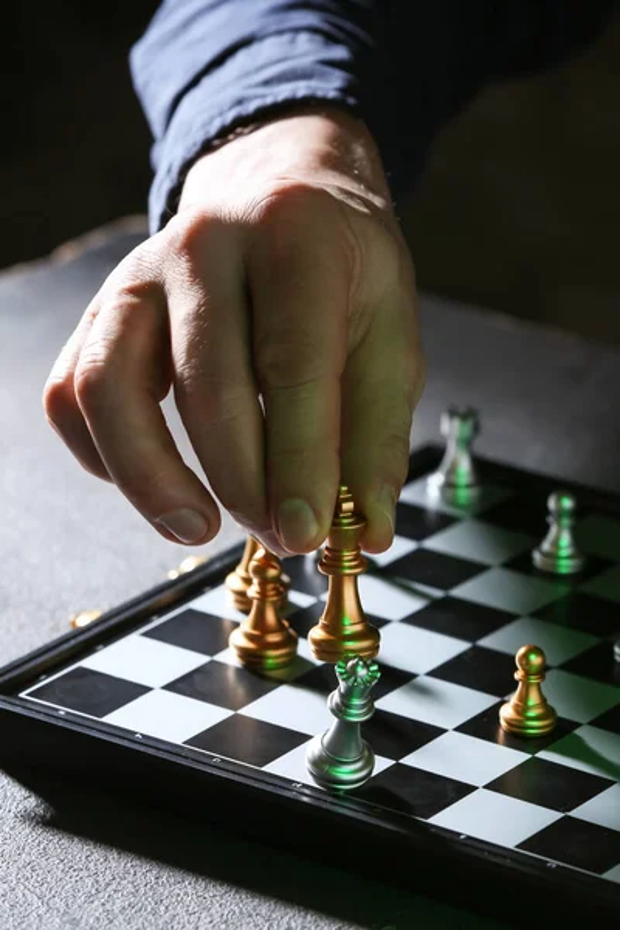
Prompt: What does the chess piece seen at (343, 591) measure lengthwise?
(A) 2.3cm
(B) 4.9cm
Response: B

